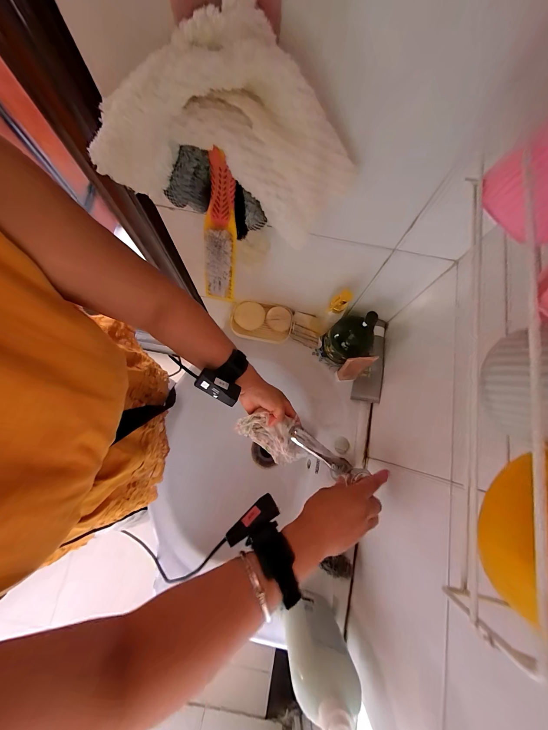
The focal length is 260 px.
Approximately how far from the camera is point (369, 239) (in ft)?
1.13

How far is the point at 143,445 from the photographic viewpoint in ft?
1.26

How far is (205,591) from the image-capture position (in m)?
0.26

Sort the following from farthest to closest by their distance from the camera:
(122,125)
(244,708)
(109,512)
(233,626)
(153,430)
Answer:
(244,708), (153,430), (109,512), (233,626), (122,125)

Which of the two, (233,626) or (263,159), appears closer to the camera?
(263,159)

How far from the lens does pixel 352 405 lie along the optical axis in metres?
0.54

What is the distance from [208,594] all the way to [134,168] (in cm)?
39.4

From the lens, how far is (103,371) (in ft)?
0.86

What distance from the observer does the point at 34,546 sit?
0.21 m

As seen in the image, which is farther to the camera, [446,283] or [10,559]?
[446,283]

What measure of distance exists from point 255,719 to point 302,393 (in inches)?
52.51

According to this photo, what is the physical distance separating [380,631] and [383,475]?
0.22 m

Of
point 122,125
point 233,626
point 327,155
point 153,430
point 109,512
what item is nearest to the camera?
point 122,125

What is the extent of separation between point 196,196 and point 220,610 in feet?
1.34

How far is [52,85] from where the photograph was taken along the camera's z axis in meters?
0.23

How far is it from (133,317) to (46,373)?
0.15 m

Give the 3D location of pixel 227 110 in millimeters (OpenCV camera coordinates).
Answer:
(-33, -178, 181)

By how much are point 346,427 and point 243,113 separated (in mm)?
501

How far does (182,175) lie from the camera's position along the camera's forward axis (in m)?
0.24

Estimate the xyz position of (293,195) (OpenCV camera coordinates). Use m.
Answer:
(0.017, -0.143, 0.219)

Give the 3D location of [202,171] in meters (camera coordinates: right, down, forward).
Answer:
(-0.067, -0.180, 0.242)

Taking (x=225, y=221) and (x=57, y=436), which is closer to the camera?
(x=57, y=436)

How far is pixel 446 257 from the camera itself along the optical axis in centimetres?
34.5
